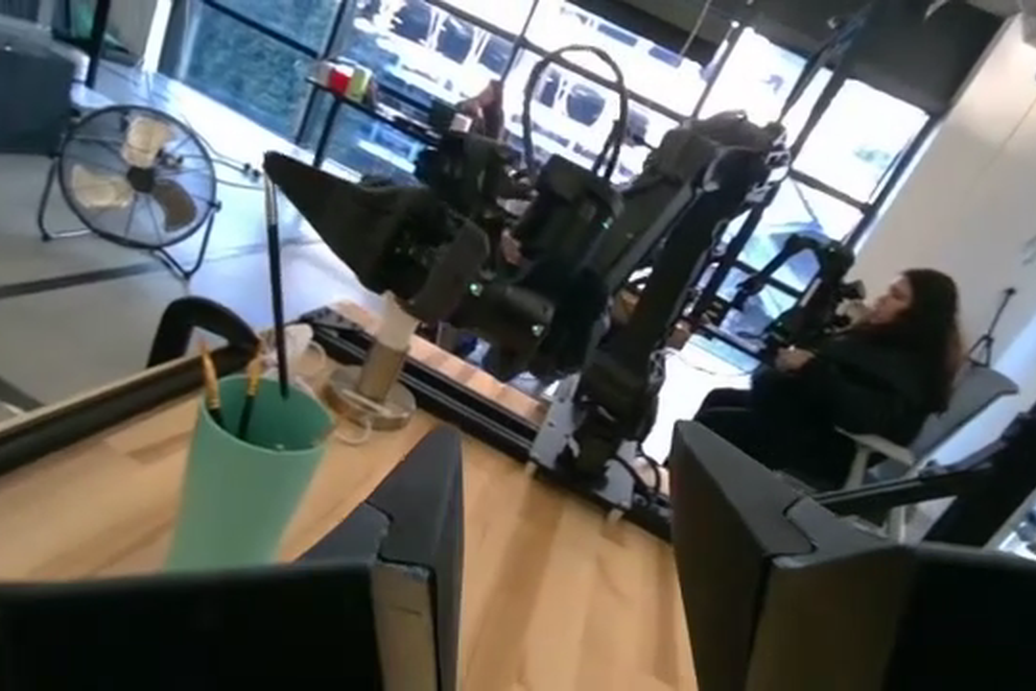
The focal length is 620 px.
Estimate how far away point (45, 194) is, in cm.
262.5
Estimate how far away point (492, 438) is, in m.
0.724
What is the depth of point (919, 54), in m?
3.892
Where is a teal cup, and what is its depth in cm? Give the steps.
Location: (248, 478)
Edge pixels: (187, 467), (304, 494)
Apparent size = sqrt((304 - 187)**2 + (494 - 467)**2) = 120 px
Real size ~ 6.6 cm
Distance from the camera = focal length * real size / apparent size = 620 * 6.6 / 120 = 34.1 cm
